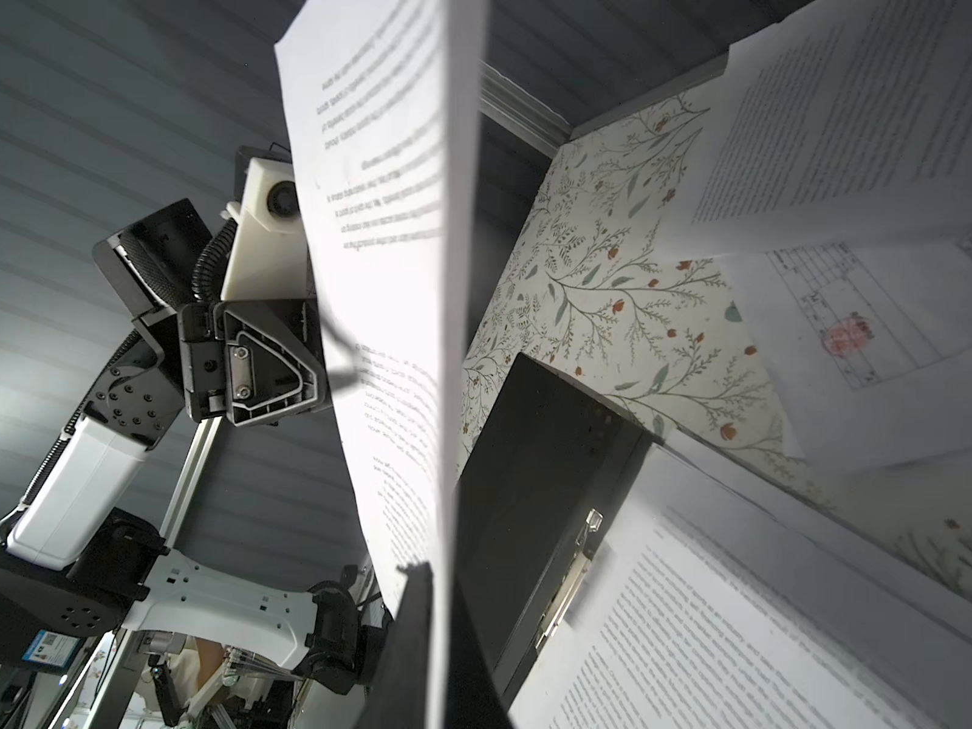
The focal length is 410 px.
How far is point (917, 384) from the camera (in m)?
0.200
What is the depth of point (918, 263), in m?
0.217
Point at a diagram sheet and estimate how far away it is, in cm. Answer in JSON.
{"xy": [896, 335], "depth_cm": 21.4}
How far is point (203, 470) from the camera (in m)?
0.753
